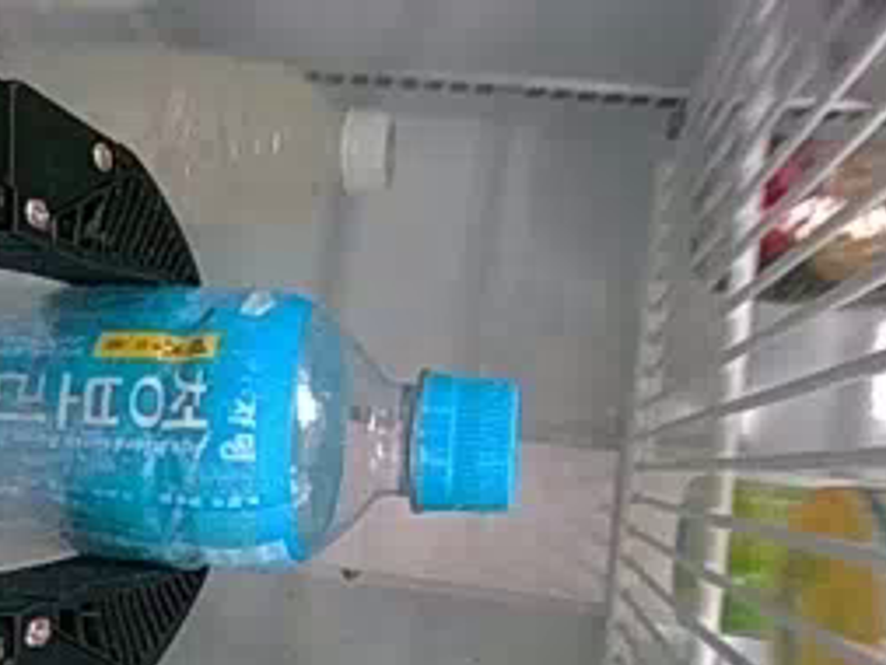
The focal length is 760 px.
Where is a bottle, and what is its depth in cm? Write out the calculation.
Pixel: (166, 425)
Edge pixels: (159, 561), (170, 288)
Size in the image = √((170 - 159)² + (561 - 288)²) = 273 px
Actual size ≈ 6.0 cm
Distance = focal length · actual size / size in the image = 760 · 6.0 / 273 = 16.7 cm
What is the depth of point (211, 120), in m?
0.279
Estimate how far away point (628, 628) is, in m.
0.388
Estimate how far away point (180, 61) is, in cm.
28.4
